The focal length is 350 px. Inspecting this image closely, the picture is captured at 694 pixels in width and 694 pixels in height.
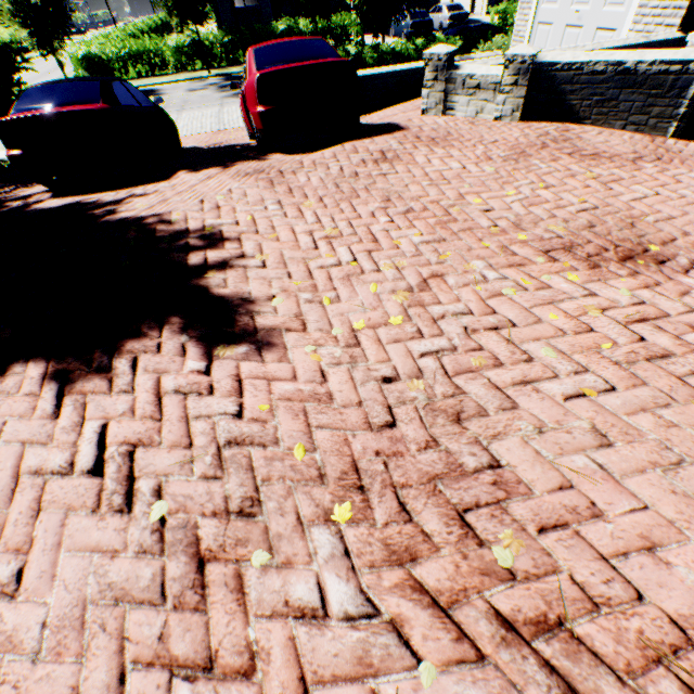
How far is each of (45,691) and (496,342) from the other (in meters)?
2.83

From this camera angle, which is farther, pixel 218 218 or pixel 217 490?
pixel 218 218

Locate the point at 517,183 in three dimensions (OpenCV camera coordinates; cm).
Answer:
(201, -192, 407)

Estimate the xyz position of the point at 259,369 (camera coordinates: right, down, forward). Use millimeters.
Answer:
(-611, 156, 2428)

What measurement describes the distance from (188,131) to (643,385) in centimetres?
1598

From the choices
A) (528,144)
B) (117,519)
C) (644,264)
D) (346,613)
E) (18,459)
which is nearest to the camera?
(346,613)

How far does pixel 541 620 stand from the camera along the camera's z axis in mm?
1413

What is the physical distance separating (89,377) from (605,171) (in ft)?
18.9

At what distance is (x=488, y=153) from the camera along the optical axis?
4820 millimetres

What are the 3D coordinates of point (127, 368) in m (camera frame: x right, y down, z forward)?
(-1.61, 0.15, 2.54)

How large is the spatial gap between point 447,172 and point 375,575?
4544 mm

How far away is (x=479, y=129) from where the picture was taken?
5555mm

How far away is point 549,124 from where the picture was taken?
17.7ft

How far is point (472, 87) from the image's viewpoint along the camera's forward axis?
5.73 metres

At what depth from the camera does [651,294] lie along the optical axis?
2699mm

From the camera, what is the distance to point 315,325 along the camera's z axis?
2691 millimetres

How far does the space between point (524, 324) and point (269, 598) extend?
90.2 inches

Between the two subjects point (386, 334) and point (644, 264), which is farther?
point (644, 264)

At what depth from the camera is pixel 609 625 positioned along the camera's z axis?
1397 mm

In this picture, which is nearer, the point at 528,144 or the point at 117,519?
the point at 117,519

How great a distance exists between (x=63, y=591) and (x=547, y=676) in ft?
6.82

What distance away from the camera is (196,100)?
56.0 ft

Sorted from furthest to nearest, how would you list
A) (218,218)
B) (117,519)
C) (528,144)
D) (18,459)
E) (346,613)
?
(528,144) > (218,218) > (18,459) > (117,519) > (346,613)
